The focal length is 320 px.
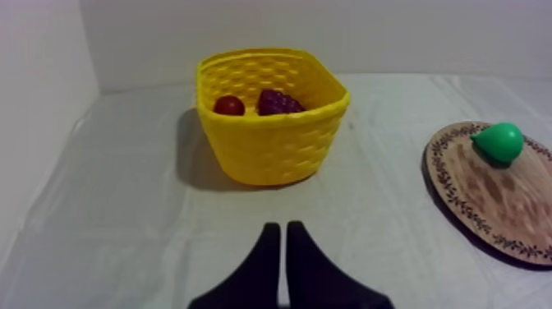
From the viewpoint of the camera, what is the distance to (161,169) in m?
0.443

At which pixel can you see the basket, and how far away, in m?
[270, 140], 0.346 m

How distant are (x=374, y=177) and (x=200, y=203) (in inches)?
8.91

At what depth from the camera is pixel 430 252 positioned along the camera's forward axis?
302 millimetres

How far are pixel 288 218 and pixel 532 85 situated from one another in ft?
2.627

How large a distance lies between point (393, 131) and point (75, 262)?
1.628 ft

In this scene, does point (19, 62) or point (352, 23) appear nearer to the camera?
point (19, 62)

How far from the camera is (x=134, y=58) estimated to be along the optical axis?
0.639 metres

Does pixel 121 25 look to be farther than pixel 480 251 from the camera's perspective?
Yes

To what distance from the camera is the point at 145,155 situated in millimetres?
474

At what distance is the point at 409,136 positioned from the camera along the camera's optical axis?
0.479m

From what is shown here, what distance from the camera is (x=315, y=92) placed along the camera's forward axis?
0.477m

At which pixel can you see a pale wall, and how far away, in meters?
(328, 33), 0.649 meters

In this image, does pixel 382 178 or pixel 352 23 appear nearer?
pixel 382 178

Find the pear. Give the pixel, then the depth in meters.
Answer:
(499,141), 0.399 meters

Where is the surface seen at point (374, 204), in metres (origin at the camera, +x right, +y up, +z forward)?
(0.119, -0.056, 0.367)

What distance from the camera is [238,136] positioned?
0.344m

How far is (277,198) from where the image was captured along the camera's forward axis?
15.20 inches

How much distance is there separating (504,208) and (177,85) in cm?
65.7

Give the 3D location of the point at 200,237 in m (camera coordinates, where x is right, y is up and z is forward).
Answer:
(-0.084, -0.090, 0.343)
